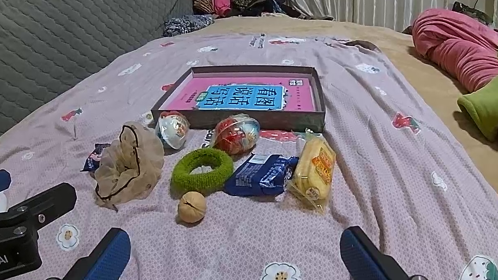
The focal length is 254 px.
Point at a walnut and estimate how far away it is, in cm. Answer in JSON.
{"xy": [191, 207], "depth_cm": 24.3}
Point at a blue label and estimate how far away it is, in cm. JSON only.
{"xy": [239, 97], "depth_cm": 50.4}
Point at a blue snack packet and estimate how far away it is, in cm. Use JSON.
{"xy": [262, 180], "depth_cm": 26.4}
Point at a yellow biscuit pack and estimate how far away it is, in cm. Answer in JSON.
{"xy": [315, 173], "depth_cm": 25.5}
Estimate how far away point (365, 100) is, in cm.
45.3
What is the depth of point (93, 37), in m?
0.82
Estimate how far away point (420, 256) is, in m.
0.18
